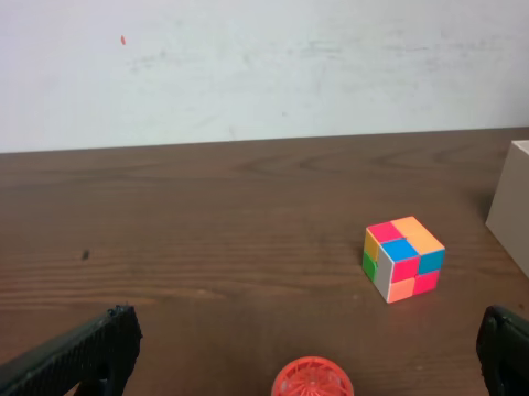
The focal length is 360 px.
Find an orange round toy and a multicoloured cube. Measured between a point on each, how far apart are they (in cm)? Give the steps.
Orange round toy: pixel (311, 377), depth ≈ 22.9 cm
Multicoloured cube: pixel (403, 252), depth ≈ 29.1 cm
Difference across the image ≈ 10.5 cm
Depth difference = 29.1 - 22.9 = 6.2 cm
Total distance = sqrt(difference across the image^2 + depth difference^2) = sqrt(10.5^2 + 6.2^2) = 12.2 cm
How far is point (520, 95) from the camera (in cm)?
60.6
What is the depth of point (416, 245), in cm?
29.9
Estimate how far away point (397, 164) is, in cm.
52.7
